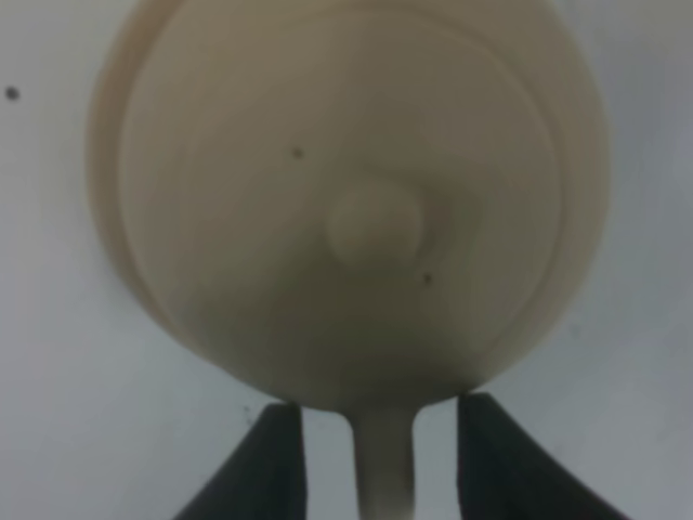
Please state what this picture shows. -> The picture shows a round tan object with a small raised knob at its centre and a narrow projection pointing towards two dark gripper fingers, against a pale surface.
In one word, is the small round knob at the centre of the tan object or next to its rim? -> Centre
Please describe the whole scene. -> A round, tan object with a raised rim and a central knob fills much of the view, set against a plain, pale grey surface. A narrow projection of similar colour extends from it between two dark gripper fingers at the bottom edge. The image is somewhat blurry, and a few small dark specks are visible.
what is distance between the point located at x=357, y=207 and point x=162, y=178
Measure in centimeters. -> 4.3 centimetres
